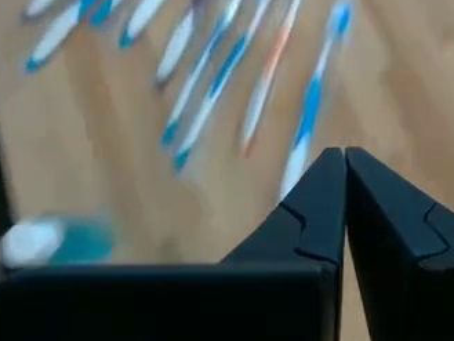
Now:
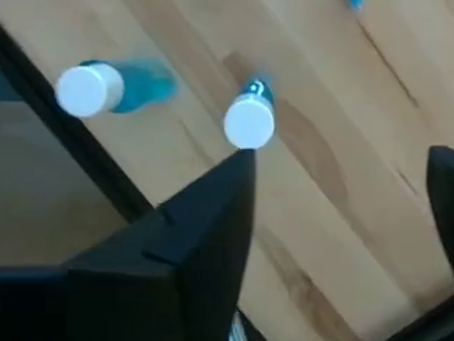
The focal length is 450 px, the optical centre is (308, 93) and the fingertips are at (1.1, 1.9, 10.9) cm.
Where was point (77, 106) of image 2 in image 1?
[14, 250]
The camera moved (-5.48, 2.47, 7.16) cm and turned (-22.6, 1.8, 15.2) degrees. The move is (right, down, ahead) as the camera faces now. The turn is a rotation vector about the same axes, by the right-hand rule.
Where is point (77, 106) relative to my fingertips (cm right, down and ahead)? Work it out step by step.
In image 1: (14, 250)
Lens distortion: small, but the parallax is too slight for a reliable depth
Estimated depth ≈ 20.0 cm
Right of the camera = (x − centre x) × depth / focal length = (77 − 308) × 20.0 / 450 = -10.3 cm
Down from the camera = (y − centre y) × depth / focal length = (106 − 93) × 20.0 / 450 = 0.6 cm
Offset = (right, down, depth) − fingertips = (-10.3, 0.6, 20.0) − (1.1, 1.9, 10.9) = (-11.4, -1.3, 9.1) cm
Would closing now pinch that exact spot? no
